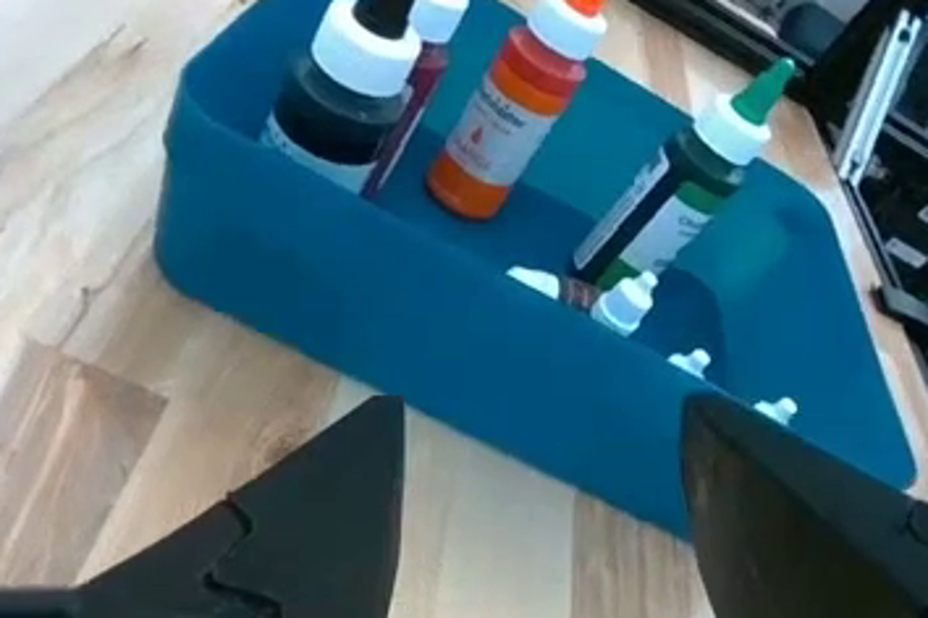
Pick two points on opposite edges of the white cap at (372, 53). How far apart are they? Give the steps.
True span ≈ 2.7 cm
Edges: (319, 26), (410, 72)
Span in pixels = √((410 − 319)² + (72 − 26)²) = 102 px
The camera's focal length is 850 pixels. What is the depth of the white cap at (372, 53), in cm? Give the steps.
Depth = focal length × true span ÷ span in pixels = 850 × 2.7 ÷ 102 = 22.5 cm
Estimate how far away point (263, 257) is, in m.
0.247
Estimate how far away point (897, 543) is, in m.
0.066
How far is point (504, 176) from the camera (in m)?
0.351
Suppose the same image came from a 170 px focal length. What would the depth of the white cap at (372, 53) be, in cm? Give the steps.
Depth = focal length × true span ÷ span in pixels = 170 × 2.7 ÷ 102 = 4.5 cm
